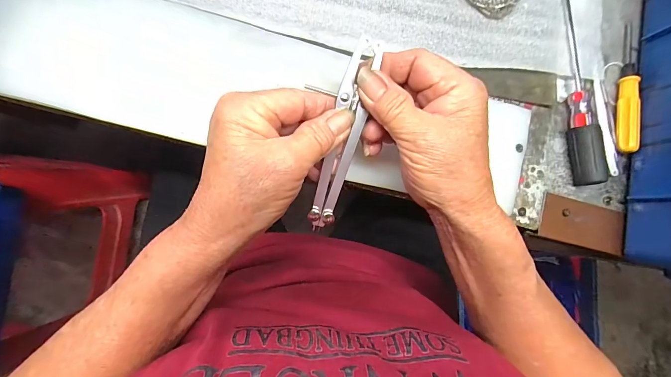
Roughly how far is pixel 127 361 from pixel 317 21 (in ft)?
0.82

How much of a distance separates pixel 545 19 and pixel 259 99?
0.889 feet

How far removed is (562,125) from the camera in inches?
11.46

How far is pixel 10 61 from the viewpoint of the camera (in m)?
0.22

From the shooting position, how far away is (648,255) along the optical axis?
266 millimetres

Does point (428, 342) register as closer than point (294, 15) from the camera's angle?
Yes

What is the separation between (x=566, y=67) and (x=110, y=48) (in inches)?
14.45

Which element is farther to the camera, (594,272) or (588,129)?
(594,272)

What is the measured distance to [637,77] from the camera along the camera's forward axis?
291 millimetres

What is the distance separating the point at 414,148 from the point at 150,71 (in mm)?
211

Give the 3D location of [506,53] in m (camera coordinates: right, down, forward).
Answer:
(0.144, -0.114, 0.277)

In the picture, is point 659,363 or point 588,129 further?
point 659,363

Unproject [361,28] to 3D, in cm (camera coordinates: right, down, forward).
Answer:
(2.0, -12.5, 25.7)

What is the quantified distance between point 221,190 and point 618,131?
33.8cm

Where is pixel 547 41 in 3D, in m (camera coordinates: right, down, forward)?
(0.184, -0.127, 0.285)

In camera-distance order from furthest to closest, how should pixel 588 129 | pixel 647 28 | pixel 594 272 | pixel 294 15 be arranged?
pixel 594 272, pixel 647 28, pixel 588 129, pixel 294 15

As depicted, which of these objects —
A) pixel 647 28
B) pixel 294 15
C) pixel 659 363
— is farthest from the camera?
pixel 659 363

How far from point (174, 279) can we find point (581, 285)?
1.19 m

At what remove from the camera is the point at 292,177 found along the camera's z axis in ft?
0.55

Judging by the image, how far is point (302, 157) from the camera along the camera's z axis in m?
0.17

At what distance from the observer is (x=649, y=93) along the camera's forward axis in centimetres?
29.3

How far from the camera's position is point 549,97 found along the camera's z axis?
0.937 ft

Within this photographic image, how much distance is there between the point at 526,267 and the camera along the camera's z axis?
8.00 inches
